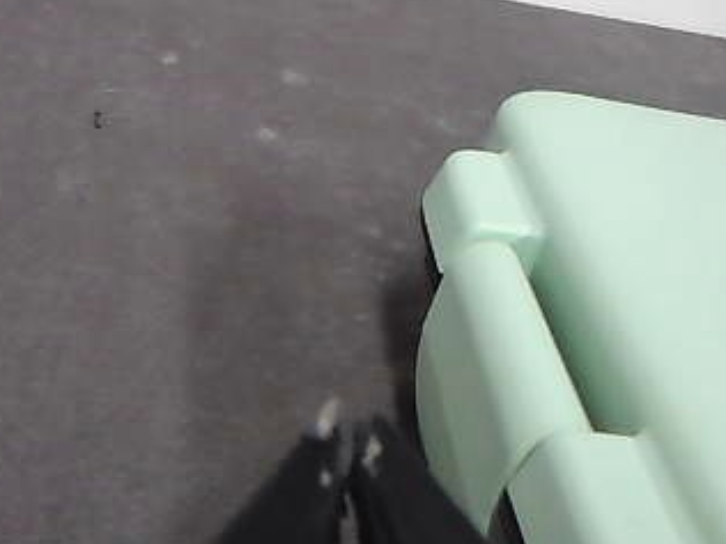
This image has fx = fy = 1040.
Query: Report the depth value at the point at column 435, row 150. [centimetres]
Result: 49.7 centimetres
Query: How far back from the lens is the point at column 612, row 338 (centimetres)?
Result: 24.7 centimetres
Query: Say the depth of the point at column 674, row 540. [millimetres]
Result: 198 millimetres
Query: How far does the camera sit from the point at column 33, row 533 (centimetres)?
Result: 26.3 centimetres
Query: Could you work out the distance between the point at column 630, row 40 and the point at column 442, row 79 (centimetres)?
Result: 19.8 centimetres
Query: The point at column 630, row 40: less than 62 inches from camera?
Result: yes
